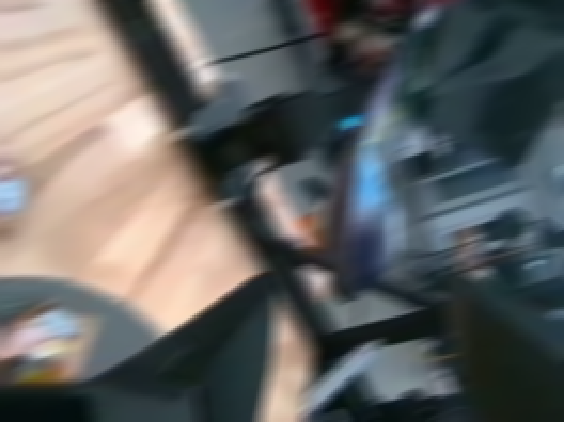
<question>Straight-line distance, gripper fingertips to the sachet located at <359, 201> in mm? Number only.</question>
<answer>30</answer>
